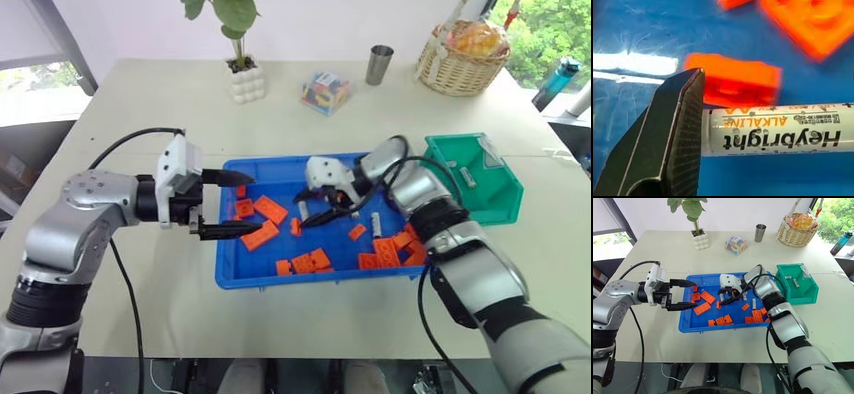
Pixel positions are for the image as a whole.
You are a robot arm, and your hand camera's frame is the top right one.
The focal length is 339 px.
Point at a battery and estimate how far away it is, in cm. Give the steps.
Location: (783, 128)
Edge pixels: (784, 106), (785, 153)
Apparent size = √((785 - 784)² + (153 - 106)²) = 47 px
Real size ≈ 1.4 cm
Depth = focal length × real size / apparent size = 339 × 1.4 / 47 = 10.1 cm
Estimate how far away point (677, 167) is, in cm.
6.6
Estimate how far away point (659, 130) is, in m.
0.069
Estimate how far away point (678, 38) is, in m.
0.135
